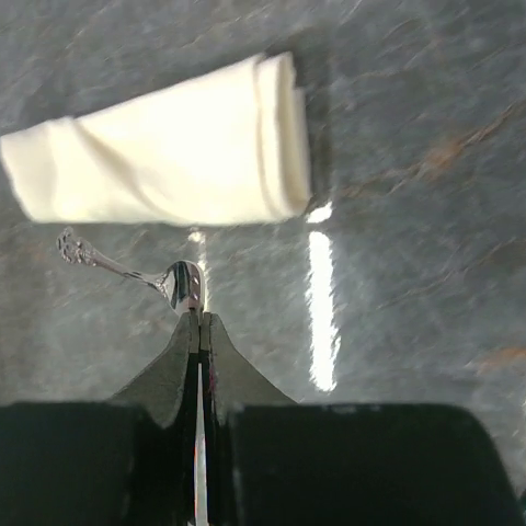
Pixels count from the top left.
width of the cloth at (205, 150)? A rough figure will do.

9 cm

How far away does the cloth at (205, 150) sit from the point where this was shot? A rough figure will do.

25 cm

